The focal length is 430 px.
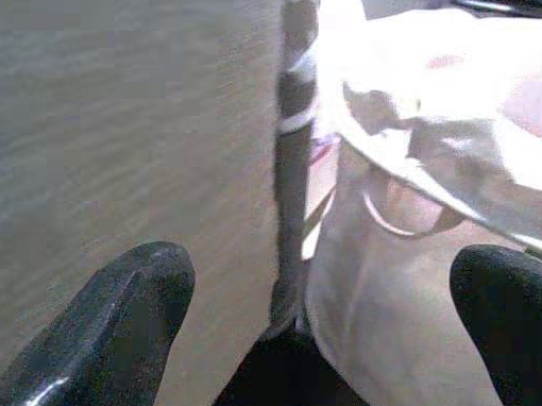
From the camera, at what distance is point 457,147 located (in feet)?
0.858

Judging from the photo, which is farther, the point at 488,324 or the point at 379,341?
the point at 379,341

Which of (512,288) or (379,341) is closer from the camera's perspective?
(512,288)

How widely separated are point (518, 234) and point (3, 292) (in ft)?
0.854

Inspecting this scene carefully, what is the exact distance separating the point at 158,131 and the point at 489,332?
111mm

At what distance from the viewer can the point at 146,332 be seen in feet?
0.256

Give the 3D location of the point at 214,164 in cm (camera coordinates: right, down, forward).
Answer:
(-2.4, -1.6, 18.4)

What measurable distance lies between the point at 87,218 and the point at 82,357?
71mm

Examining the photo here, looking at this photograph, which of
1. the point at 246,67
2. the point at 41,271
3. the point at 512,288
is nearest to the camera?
the point at 512,288

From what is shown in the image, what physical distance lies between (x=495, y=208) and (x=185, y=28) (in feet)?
0.682

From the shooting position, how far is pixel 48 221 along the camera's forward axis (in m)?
0.114

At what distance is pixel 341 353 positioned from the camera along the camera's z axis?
49.9 centimetres

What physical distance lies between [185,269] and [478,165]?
0.214m

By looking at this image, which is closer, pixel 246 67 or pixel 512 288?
pixel 512 288

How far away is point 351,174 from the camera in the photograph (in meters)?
0.363

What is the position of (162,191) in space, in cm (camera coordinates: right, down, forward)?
(-3.8, -0.4, 15.3)

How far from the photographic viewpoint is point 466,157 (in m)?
0.259

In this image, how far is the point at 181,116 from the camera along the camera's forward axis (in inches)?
6.01

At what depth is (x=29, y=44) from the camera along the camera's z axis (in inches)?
3.79

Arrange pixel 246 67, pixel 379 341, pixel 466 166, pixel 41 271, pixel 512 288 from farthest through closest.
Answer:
pixel 379 341 > pixel 466 166 > pixel 246 67 > pixel 41 271 > pixel 512 288

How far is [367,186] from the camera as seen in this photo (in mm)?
338

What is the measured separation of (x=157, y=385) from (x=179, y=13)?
0.107 meters

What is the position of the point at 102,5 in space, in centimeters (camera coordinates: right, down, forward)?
(-4.1, -4.9, 11.0)
